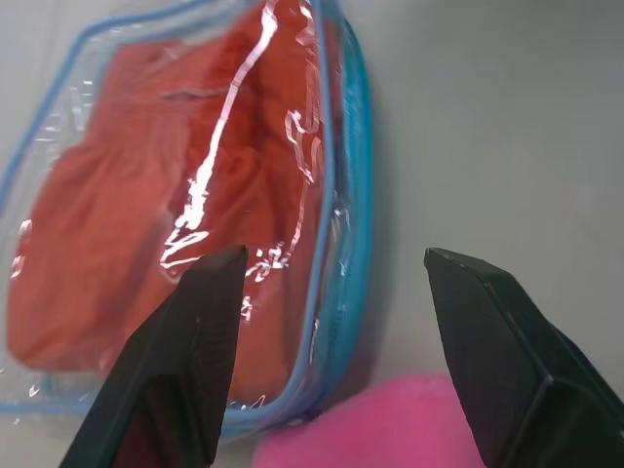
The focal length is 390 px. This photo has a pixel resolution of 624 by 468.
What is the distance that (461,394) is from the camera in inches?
3.15

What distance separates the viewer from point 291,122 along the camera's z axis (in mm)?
170

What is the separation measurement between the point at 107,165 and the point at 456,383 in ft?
0.606

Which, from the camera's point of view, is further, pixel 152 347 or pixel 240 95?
pixel 240 95

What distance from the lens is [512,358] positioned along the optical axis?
6.4 centimetres

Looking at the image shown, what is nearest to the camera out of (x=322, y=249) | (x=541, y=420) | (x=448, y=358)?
(x=541, y=420)

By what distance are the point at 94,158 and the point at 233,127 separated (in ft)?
0.260

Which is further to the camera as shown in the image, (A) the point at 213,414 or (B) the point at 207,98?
(B) the point at 207,98

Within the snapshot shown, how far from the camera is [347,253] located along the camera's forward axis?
15.0 centimetres

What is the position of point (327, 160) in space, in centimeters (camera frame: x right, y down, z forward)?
(0.6, -3.0, 15.5)

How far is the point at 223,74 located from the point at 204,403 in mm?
166

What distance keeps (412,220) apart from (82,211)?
0.522 ft

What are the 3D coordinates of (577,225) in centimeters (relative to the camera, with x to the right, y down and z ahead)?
(10.0, -0.4, 14.3)

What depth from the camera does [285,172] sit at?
6.47 inches

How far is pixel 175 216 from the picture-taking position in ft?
0.574

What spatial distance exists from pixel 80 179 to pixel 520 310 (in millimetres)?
209

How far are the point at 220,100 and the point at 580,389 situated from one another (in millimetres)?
178

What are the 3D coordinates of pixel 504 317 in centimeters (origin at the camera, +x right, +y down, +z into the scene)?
(3.3, 1.4, 6.6)

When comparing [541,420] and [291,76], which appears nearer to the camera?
[541,420]

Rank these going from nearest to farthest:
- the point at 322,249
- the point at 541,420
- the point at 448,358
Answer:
1. the point at 541,420
2. the point at 448,358
3. the point at 322,249

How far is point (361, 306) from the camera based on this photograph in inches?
5.77

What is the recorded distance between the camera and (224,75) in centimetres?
18.9

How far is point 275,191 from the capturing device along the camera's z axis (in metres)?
0.164
